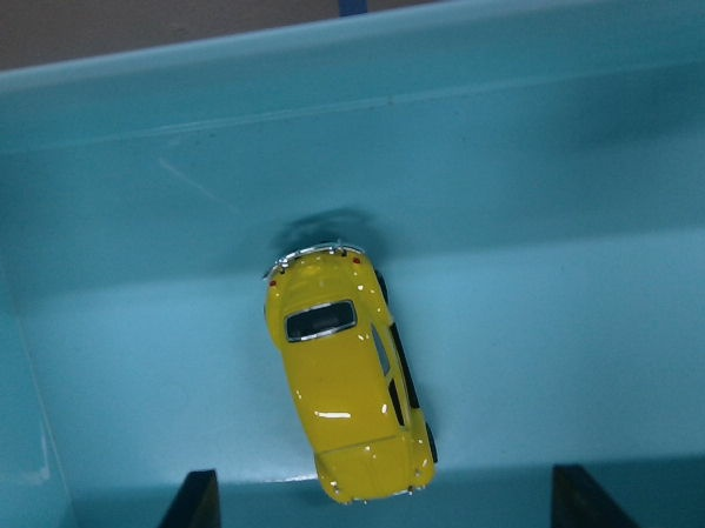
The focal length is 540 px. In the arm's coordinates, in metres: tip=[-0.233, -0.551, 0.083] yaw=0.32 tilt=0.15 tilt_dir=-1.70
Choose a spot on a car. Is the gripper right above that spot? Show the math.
Car: at (332, 328)
Where the gripper would land: (382, 414)
Error right in the picture: about -0.018 m
Error up in the picture: about 0.033 m
Picture right, in the arm's axes = (cos(yaw), sin(yaw)) = (cos(0.32), sin(0.32)) = (0.949, 0.315)
Picture up, in the arm's axes = (-sin(yaw), cos(yaw)) = (-0.315, 0.949)
Move = error right * picture right + error up * picture up = -0.018 * (0.949, 0.315) + 0.033 * (-0.315, 0.949) = (-0.027, 0.026) m
Target = tip + move = (-0.233, -0.551) + (-0.027, 0.026) = (-0.260, -0.525) m
Distance to move = sqrt((-0.027)^2 + 0.026^2) = 0.037 m
Lined up (within 0.02 m)? 0.037 >= 0.02, so no
